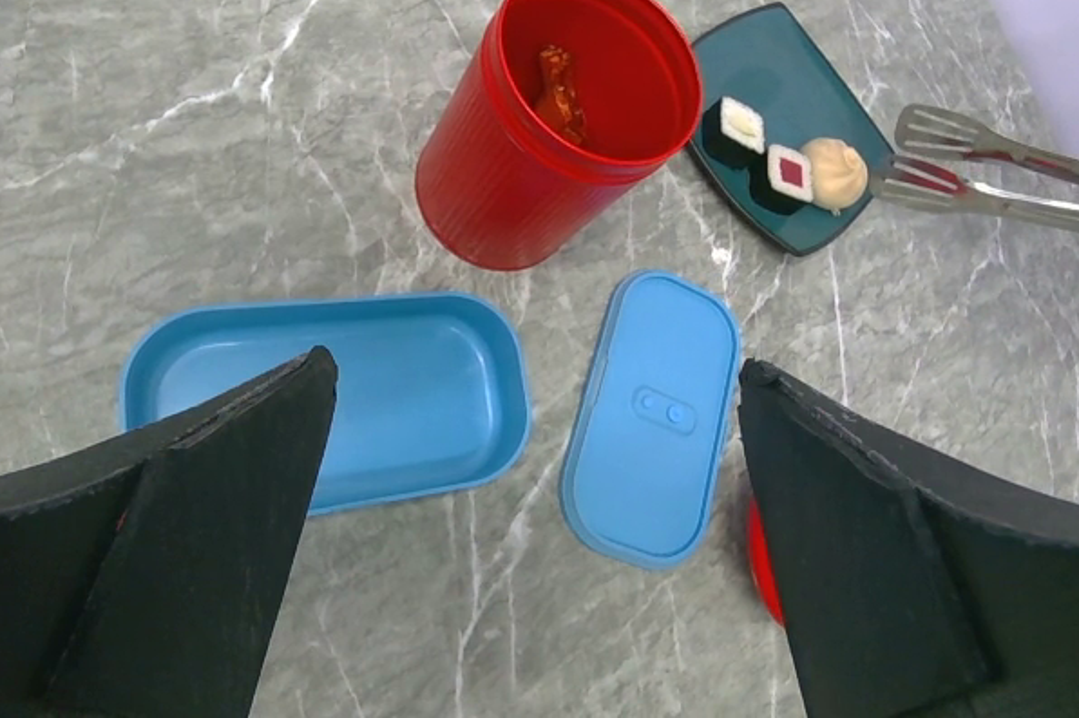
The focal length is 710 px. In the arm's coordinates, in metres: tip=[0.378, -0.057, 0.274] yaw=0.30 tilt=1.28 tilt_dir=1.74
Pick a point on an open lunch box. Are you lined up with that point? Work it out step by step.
Open lunch box: pixel (411, 396)
Going straight down, the gripper lands at: (357, 481)
Error right in the image ≈ 0.024 m
Error up in the image ≈ 0.047 m
Image right, in the arm's axes = (cos(yaw), sin(yaw)) = (cos(0.30), sin(0.30)) = (0.955, 0.296)
Image up, in the arm's axes = (-sin(yaw), cos(yaw)) = (-0.296, 0.955)
Move = error right × image right + error up × image up = 0.024 × (0.955, 0.296) + 0.047 × (-0.296, 0.955) = (0.009, 0.052) m
Goal = tip + move = (0.378, -0.057) + (0.009, 0.052) = (0.387, -0.005) m
Distance to move = √(0.009² + 0.052²) = 0.053 m
Lined up (within 0.02 m)? 0.053 ≥ 0.02, so no
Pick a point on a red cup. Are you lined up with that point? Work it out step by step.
Red cup: pixel (531, 196)
Going straight down, the gripper lands at: (357, 481)
Error right in the image ≈ 0.053 m
Error up in the image ≈ 0.129 m
Image right, in the arm's axes = (cos(yaw), sin(yaw)) = (cos(0.30), sin(0.30)) = (0.955, 0.296)
Image up, in the arm's axes = (-sin(yaw), cos(yaw)) = (-0.296, 0.955)
Move = error right × image right + error up × image up = 0.053 × (0.955, 0.296) + 0.129 × (-0.296, 0.955) = (0.012, 0.139) m
Goal = tip + move = (0.378, -0.057) + (0.012, 0.139) = (0.390, 0.082) m
Distance to move = √(0.012² + 0.139²) = 0.140 m
Lined up (within 0.02 m)? 0.140 ≥ 0.02, so no
